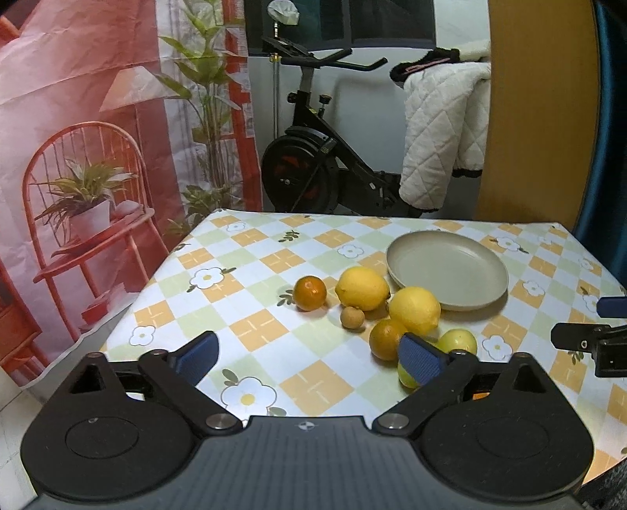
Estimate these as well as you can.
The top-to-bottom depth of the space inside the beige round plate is 20 mm.
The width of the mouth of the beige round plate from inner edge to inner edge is 184 mm.
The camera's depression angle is 33 degrees.
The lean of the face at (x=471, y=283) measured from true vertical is 87 degrees.
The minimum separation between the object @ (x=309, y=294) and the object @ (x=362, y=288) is 15 mm.
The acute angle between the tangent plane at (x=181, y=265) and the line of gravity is 90 degrees.
